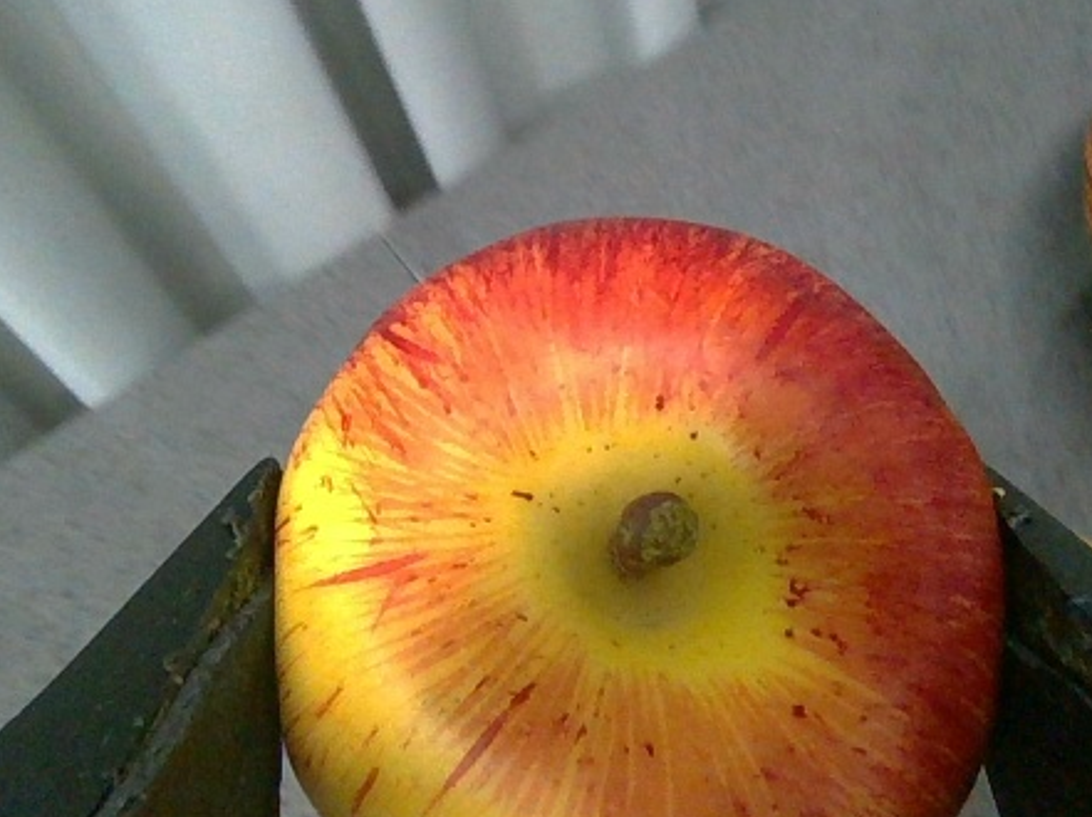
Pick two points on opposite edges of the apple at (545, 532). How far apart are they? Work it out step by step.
True size ≈ 5.8 cm
Edges: (278, 532), (996, 532)
Size in pixels = 996 - 278 = 718 px
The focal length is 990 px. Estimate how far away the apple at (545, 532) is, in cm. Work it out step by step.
Depth = focal length · true size / size in pixels = 990 · 5.8 / 718 = 8.0 cm
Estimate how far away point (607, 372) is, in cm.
8.4
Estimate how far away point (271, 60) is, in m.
0.37
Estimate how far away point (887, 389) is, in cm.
8.3
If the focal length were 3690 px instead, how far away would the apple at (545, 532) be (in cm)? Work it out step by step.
Depth = focal length · true size / size in pixels = 3690 · 5.8 / 718 = 29.8 cm
